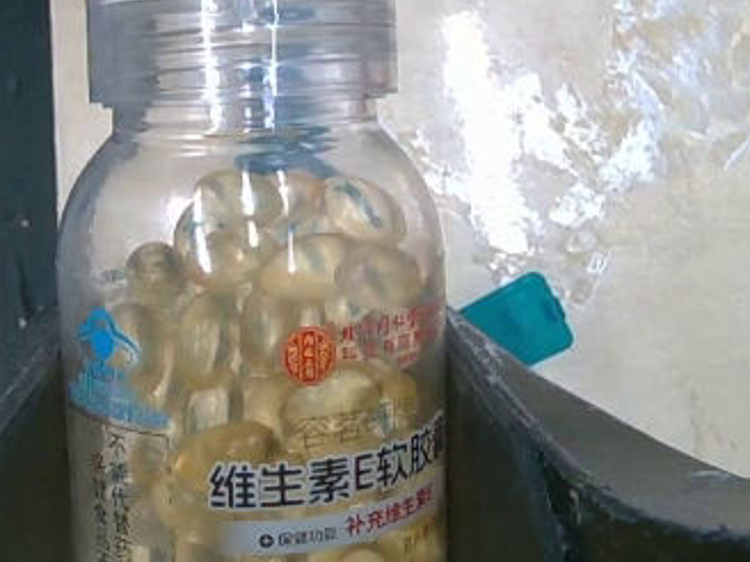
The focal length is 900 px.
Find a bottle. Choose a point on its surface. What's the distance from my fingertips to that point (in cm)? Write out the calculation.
Where the fingertips would meet: pixel (261, 318), depth ≈ 14.9 cm
Bottle: pixel (254, 254), depth ≈ 9.9 cm
Ahead = object depth − fingertip depth = 9.9 − 14.9 = -5.0 cm
Right of the fingertips ≈ 0.0 cm
Down from the fingertips ≈ -1.3 cm
Distance = √(ahead² + right² + down²) = √((-5.0)² + 0.0² + (-1.3)²) = 5.2 cm
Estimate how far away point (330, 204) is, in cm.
10.1
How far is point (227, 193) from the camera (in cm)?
10.0
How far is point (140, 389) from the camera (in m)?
0.100
